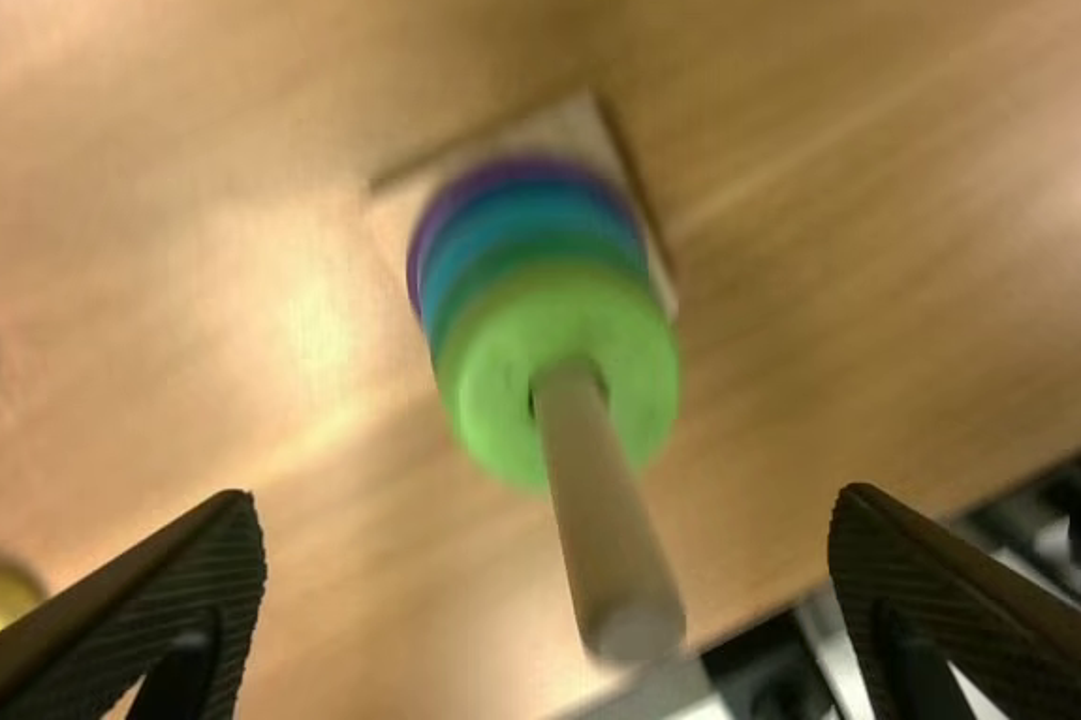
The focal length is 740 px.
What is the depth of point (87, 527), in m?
0.286
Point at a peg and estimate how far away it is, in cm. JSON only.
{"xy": [608, 561], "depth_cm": 9.9}
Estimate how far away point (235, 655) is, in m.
0.070
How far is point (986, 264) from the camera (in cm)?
29.3
